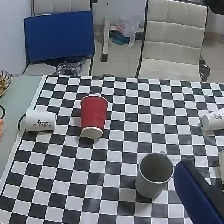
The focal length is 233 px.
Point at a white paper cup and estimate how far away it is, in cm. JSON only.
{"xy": [39, 120], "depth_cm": 69.6}
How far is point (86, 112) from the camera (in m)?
0.70
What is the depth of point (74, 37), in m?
1.49
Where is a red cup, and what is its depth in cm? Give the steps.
Position in the image: (93, 116)
Endpoints: (90, 138), (95, 95)
Apparent span = sqrt((95 - 90)**2 + (138 - 95)**2) = 43 px
Actual span ~ 13.4 cm
Depth = focal length * actual span / apparent span = 233 * 13.4 / 43 = 72.6 cm
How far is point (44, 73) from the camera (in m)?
1.45
